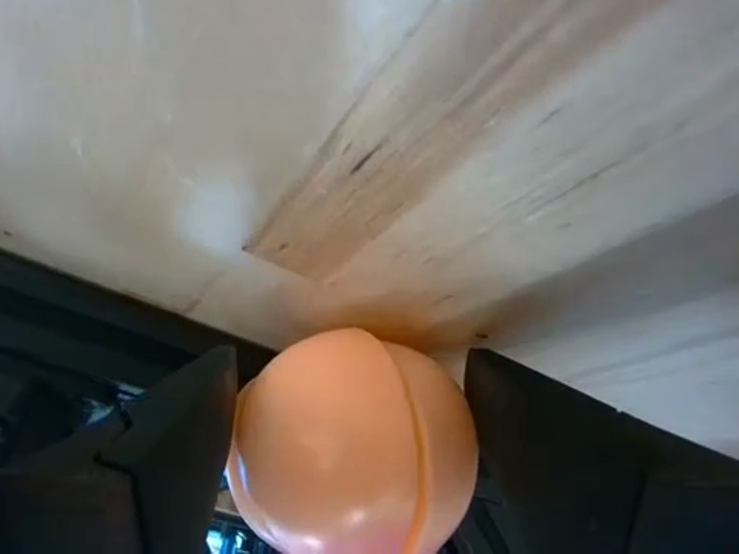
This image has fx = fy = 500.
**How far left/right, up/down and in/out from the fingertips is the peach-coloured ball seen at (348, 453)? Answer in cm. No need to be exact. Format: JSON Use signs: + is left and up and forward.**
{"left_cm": 0, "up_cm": -1, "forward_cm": -2}

